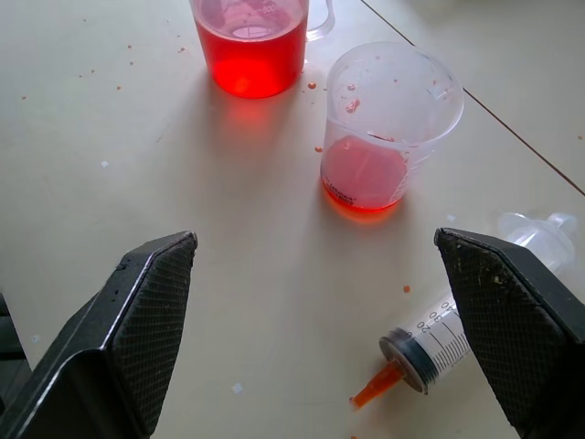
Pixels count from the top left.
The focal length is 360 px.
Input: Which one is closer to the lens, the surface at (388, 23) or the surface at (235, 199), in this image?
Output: the surface at (235, 199)
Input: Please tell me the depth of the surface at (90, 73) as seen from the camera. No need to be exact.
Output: 34 cm
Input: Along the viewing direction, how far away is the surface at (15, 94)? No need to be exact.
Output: 32 cm
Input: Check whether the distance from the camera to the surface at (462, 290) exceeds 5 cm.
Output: yes
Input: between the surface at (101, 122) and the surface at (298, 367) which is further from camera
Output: the surface at (101, 122)
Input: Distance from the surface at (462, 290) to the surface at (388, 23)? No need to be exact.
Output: 36 cm
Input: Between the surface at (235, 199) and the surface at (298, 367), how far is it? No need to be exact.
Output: 13 cm
